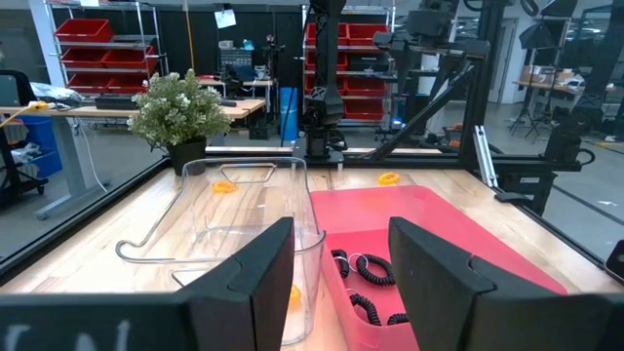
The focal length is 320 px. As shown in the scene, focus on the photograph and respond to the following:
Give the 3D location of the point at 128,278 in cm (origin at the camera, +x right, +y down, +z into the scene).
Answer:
(-22.5, 12.1, 37.7)

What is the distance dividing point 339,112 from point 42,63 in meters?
4.549

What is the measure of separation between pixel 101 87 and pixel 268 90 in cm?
192.3

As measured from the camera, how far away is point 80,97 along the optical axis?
205.9 cm

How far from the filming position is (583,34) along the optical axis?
333.2cm

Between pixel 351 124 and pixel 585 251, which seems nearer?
pixel 585 251

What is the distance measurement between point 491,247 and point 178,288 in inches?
13.85

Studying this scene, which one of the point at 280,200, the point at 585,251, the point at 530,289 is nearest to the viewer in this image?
the point at 530,289

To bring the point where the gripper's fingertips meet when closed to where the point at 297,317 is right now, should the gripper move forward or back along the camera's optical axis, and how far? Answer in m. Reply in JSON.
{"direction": "forward", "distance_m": 0.210}

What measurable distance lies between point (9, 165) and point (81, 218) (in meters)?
2.860

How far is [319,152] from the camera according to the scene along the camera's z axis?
0.762 meters

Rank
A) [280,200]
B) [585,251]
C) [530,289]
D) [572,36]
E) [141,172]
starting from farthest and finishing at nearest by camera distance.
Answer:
[572,36]
[141,172]
[280,200]
[585,251]
[530,289]

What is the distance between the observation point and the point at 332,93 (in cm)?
70.3

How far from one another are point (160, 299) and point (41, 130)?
3.971 meters

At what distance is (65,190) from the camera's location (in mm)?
2730

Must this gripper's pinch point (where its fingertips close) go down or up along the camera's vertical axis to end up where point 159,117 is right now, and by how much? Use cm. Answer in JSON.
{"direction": "up", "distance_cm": 13.9}

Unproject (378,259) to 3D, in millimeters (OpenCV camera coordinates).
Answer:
(81, 104, 401)

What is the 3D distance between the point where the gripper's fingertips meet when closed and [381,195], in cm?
36.8

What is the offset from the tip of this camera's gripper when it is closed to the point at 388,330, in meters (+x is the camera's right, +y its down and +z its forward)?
(0.045, 0.094, 0.125)

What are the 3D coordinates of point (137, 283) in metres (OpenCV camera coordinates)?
(-0.208, 0.123, 0.368)

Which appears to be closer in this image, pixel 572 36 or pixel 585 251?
pixel 585 251

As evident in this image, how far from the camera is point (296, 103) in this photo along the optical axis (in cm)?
347.2

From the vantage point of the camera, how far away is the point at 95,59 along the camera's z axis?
11.693 ft

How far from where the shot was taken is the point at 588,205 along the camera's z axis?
7.612 feet

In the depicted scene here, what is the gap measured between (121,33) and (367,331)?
4388 millimetres

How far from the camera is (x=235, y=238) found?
1.511ft

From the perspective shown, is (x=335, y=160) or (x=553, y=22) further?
(x=553, y=22)
